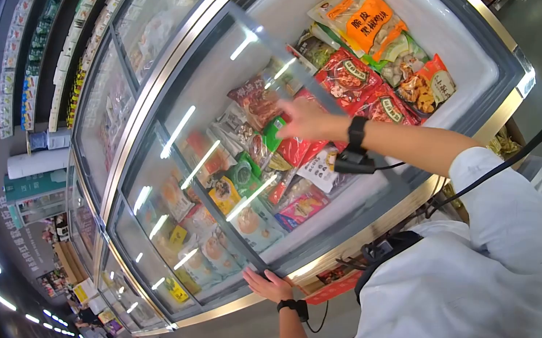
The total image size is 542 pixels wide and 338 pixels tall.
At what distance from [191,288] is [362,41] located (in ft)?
4.838

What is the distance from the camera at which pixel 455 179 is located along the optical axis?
0.743ft

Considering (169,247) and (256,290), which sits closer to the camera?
(256,290)

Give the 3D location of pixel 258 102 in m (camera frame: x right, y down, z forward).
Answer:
(-0.052, -0.253, 0.825)

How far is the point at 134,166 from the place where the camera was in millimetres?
836

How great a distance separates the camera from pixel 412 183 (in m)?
0.429

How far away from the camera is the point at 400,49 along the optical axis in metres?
0.635

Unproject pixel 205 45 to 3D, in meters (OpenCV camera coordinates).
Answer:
(-0.210, -0.363, 0.578)

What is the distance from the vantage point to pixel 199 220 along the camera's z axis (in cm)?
119.2

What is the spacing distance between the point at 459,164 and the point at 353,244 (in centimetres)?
34.5

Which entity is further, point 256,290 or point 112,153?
point 112,153

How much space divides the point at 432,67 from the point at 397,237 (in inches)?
24.43

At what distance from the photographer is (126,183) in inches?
34.82

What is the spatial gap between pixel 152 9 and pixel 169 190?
6.041 ft

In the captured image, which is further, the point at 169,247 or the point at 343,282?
the point at 169,247

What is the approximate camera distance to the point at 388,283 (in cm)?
32.5

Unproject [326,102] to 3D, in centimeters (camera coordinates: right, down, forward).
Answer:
(12.4, -15.1, 47.7)

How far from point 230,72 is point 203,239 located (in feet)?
2.513

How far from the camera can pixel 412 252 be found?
1.081 feet

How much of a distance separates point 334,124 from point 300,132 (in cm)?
6.0

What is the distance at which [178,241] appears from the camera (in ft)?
4.008
